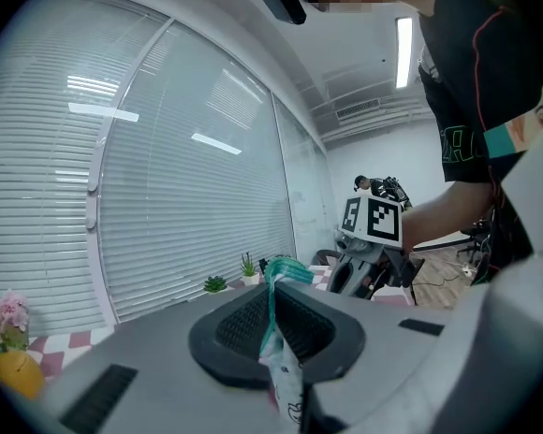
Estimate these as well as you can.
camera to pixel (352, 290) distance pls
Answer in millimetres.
About 160 millimeters.
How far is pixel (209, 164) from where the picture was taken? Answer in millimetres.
About 565 millimeters.
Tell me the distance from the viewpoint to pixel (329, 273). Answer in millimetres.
About 551 millimeters.
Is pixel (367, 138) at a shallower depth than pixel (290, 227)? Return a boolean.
False
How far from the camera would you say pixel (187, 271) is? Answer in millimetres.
About 446 millimeters.
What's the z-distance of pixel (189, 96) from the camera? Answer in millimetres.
About 475 millimeters.
